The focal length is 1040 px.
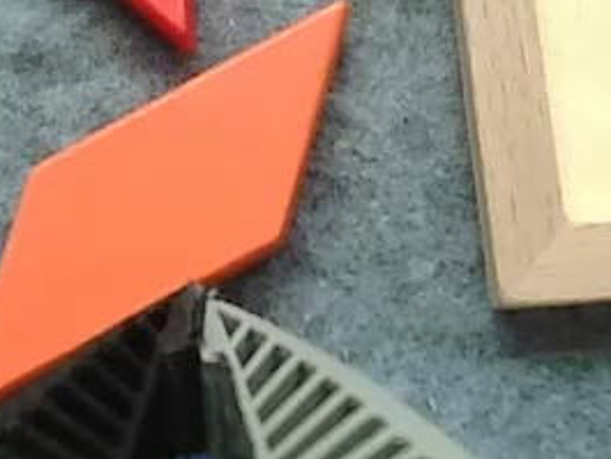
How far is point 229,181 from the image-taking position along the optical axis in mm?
137

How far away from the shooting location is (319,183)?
146 millimetres

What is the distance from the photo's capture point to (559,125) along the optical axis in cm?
14.2

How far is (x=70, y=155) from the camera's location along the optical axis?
13.9 centimetres

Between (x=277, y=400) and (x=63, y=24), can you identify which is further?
(x=63, y=24)

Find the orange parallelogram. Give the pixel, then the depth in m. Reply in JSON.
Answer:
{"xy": [160, 206], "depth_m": 0.137}

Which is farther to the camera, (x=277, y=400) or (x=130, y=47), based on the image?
(x=130, y=47)

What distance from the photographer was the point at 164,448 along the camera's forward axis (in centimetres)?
11.7

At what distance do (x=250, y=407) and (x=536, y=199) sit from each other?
5.1cm

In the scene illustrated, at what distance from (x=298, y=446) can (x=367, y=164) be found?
0.185 ft

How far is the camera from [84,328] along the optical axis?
13.5cm

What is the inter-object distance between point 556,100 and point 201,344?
2.36 inches

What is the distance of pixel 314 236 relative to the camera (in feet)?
0.474

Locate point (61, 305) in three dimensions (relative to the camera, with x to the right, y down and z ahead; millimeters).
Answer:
(-32, 10, 136)

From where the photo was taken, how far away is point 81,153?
0.456ft

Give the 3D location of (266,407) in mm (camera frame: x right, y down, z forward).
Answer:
(-4, 18, 105)

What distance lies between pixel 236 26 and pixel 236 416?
6.6 centimetres
